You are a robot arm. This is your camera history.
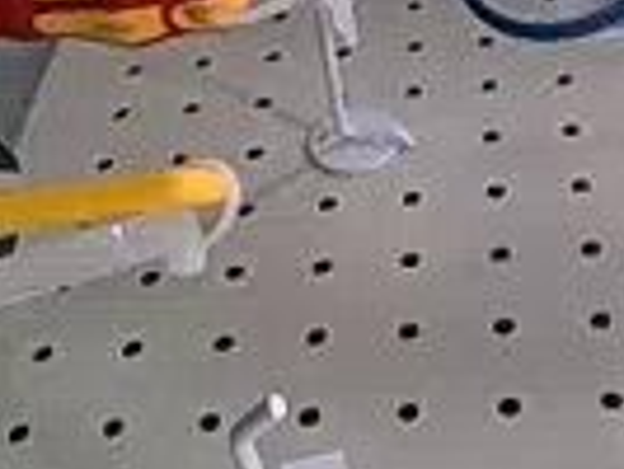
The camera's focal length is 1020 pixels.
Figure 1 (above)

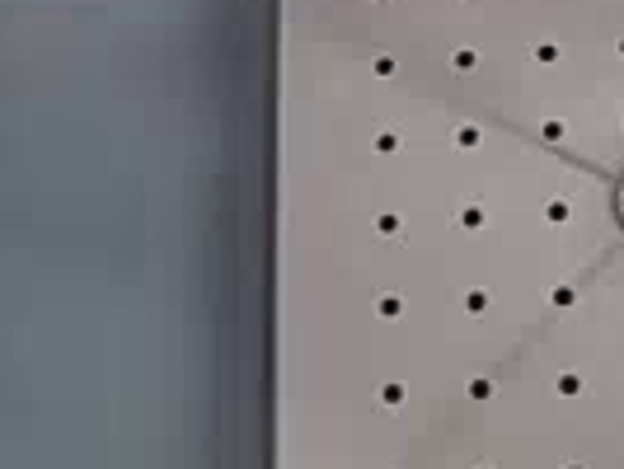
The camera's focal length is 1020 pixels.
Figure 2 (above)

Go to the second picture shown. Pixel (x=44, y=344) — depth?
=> It's roughly 40.1 cm from the lens.
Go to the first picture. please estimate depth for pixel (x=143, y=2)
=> Approximately 31.5 cm.
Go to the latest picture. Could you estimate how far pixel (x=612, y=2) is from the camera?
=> Around 34.8 cm.
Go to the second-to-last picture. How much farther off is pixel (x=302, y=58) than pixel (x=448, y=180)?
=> I'd say 6.3 cm.
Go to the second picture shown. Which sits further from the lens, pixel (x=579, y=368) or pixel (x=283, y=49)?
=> Pixel (x=283, y=49) is further.
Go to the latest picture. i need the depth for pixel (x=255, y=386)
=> 37.7 cm or so.
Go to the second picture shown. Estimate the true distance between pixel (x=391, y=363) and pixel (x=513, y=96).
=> Just about 10.2 cm.
